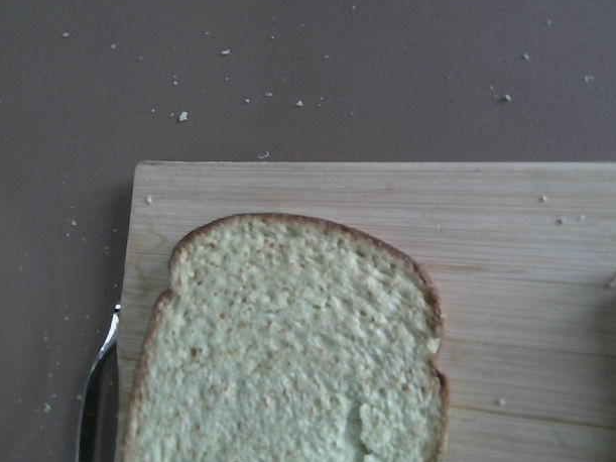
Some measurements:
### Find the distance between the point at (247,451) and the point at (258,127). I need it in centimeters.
Roughly 13.4 cm.

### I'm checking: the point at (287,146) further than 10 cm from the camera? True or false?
True.

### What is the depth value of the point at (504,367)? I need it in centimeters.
Roughly 15.9 cm.

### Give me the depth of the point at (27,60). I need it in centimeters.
Roughly 25.4 cm.

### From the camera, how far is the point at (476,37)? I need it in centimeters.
Roughly 19.2 cm.

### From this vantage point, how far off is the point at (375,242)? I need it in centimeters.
Roughly 15.9 cm.

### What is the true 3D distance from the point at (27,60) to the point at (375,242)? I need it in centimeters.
Roughly 22.4 cm.

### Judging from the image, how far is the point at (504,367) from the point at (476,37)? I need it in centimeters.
Roughly 13.0 cm.

